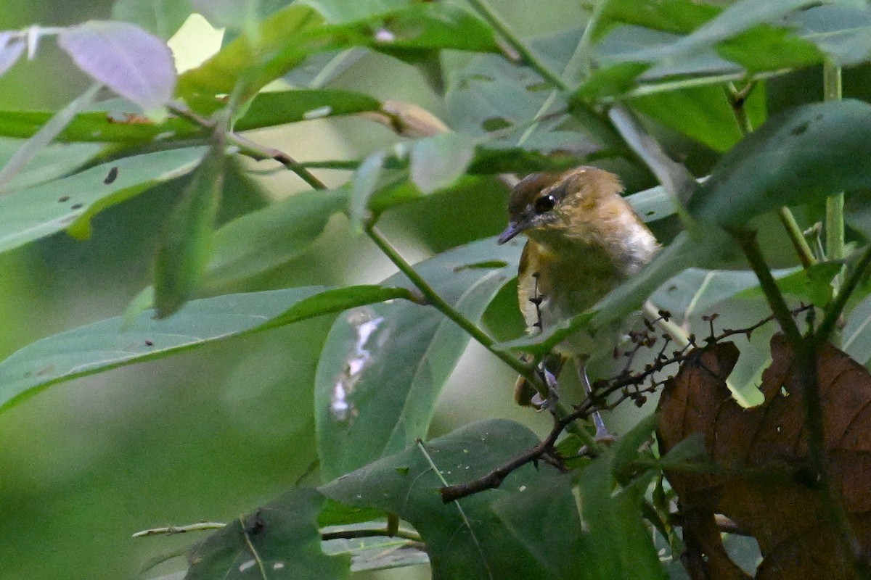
**Edge to edge, how wide is the green stem at (835,201)?**
0.2in.

